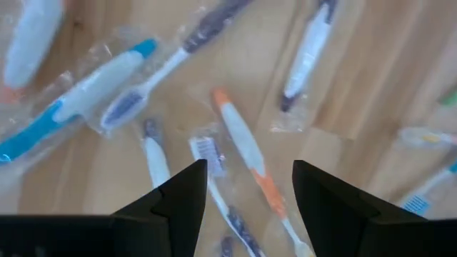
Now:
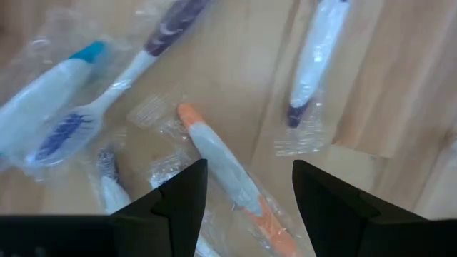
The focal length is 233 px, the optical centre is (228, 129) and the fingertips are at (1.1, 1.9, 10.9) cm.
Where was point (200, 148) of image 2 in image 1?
[227, 122]
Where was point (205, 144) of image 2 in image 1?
[230, 119]
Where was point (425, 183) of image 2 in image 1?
[378, 161]
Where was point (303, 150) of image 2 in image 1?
[291, 129]
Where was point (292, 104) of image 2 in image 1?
[285, 94]
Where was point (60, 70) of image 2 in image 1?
[121, 58]
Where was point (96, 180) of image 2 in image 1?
[142, 140]
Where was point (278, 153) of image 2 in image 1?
[273, 130]
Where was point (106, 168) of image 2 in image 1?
[150, 131]
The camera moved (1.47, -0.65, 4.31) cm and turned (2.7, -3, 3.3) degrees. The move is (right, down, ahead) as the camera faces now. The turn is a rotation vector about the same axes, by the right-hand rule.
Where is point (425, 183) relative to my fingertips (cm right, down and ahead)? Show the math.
Same point in image 1: (378, 161)
Lens distortion: small
Corrected for the turn = (378, 161) rotated by (-2.7, 3, -3.3) degrees = (399, 164)
Shift in x = 399 - 425 = -26 px
Pixels from centre = 399 - 228 = 171 px
Depth = (focal length * move right - pixels from centre * move ahead) / shift = (233 * 1.47 - 171 * 4.31) / (-26) = (342.51 - 737.01) / (-26) = -394.5 / (-26) = 15.2 cm
Right of the camera: about 13.0 cm
Down from the camera: about 3.6 cm
Offset = (right, down, depth) - fingertips = (13.0, 3.6, 15.2) - (1.1, 1.9, 10.9) = (11.9, 1.7, 4.3) cm
Between the fingers? no
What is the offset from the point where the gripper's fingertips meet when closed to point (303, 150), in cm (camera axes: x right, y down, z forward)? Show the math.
Same point in image 1: (291, 129)
Lens distortion: small
Corrected for the turn = (291, 129) rotated by (-2.7, 3, -3.3) degrees = (305, 136)
Shift in y = 136 - 150 = -14 px
Pixels from centre = 136 - 129 = 7 px
Depth = (focal length * move down - pixels from centre * move ahead) / shift = (233 * (-0.65) - 7 * 4.31) / (-14) = (-151.45 - 30.17) / (-14) = -181.62 / (-14) = 13.0 cm
Right of the camera = (x - centre x) * depth / focal length = (303 - 228) * 13.0 / 233 = 4.2 cm
Down from the camera = (y - centre y) * depth / focal length = (150 - 129) * 13.0 / 233 = 1.2 cm
Offset = (right, down, depth) - fingertips = (4.2, 1.2, 13.0) - (1.1, 1.9, 10.9) = (3.1, -0.7, 2.1) cm
Between the fingers? no
